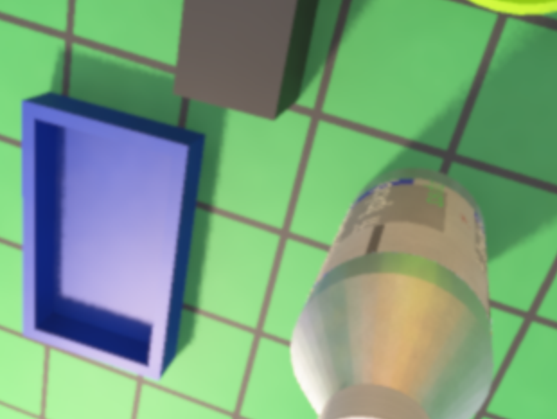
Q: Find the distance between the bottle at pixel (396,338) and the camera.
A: 16.4cm
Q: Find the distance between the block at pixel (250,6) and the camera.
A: 22.3cm
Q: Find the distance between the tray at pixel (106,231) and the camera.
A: 31.8cm
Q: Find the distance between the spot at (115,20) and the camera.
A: 28.1cm
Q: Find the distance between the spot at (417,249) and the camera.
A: 19.3cm
